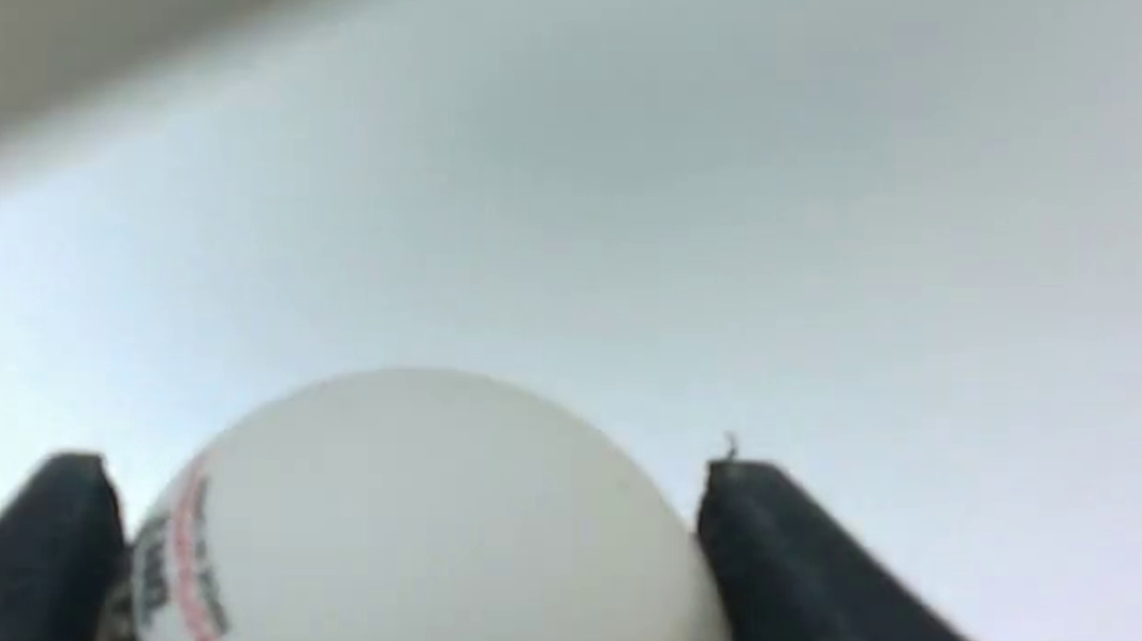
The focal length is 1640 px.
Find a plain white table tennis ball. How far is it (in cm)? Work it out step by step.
Position in the image: (412, 623)
Endpoints: (117, 590), (716, 590)
Size in pixels = 716 - 117 = 599 px
True size ≈ 3.6 cm
Distance = focal length × true size / size in pixels = 1640 × 3.6 / 599 = 9.9 cm
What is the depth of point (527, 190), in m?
0.21
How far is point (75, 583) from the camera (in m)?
0.10
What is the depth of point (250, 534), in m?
0.10
